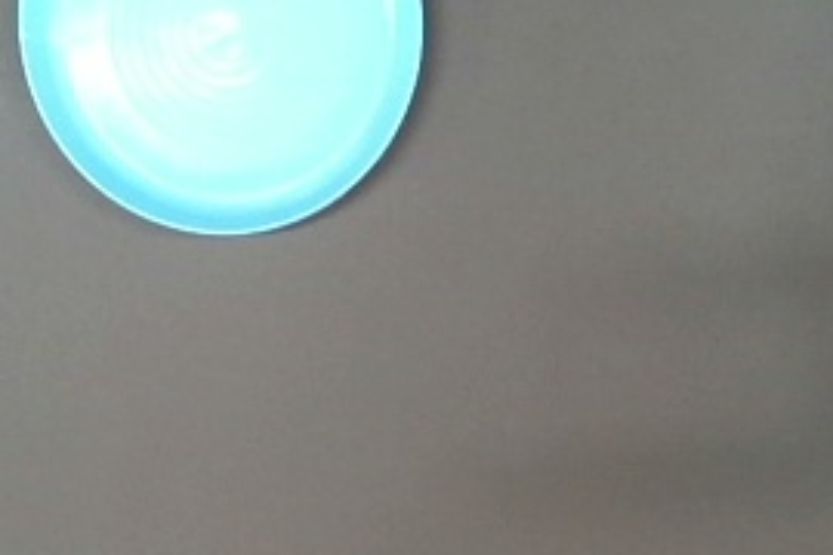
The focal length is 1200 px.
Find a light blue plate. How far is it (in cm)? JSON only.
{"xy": [223, 7], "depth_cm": 55.0}
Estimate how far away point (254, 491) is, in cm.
61.6
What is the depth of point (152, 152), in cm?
56.7
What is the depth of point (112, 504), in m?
0.62
